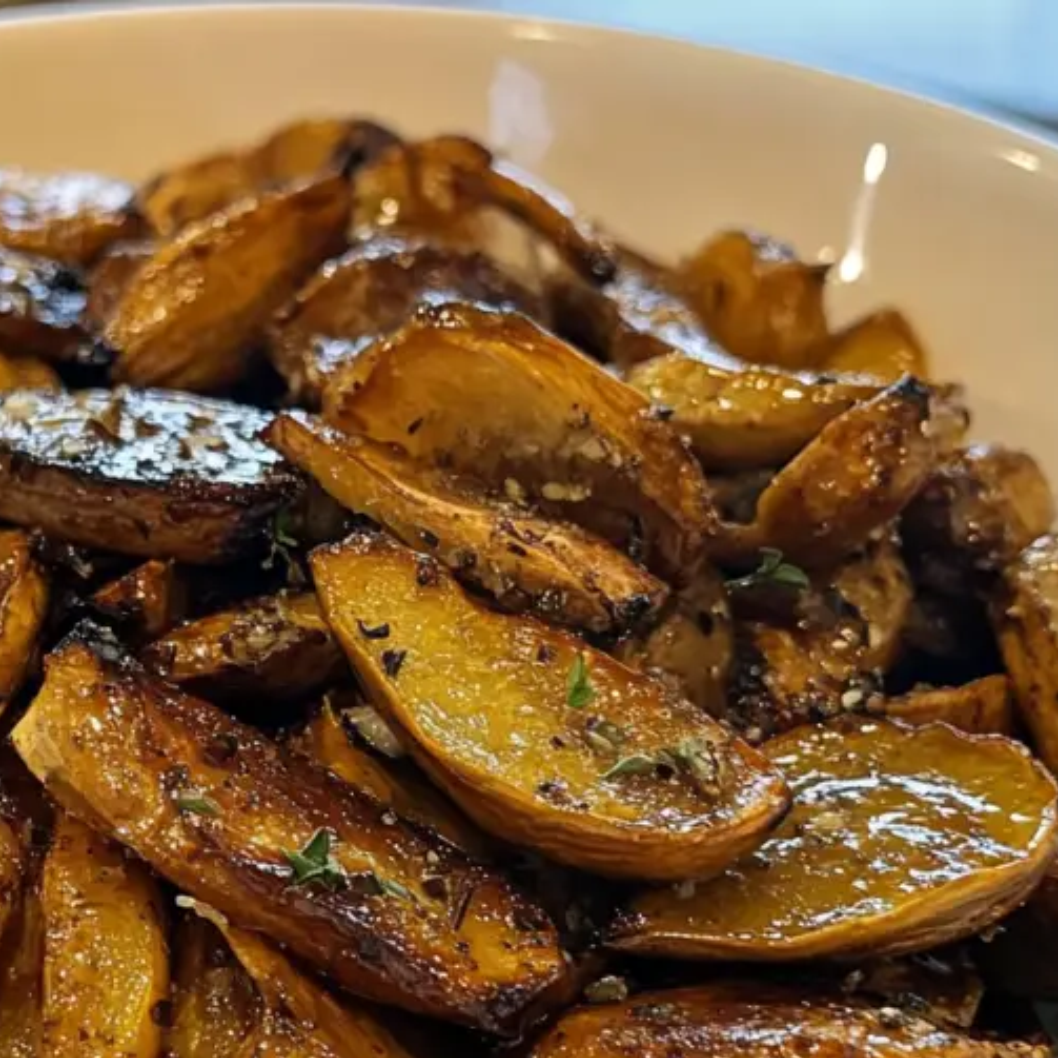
Work out how long the roasted potato slice near (287, 844) is. (in centimetres)
~5.6 centimeters
what depth is the roasted potato slice near (287, 844) at
(in centimetres)
~30.1 centimeters
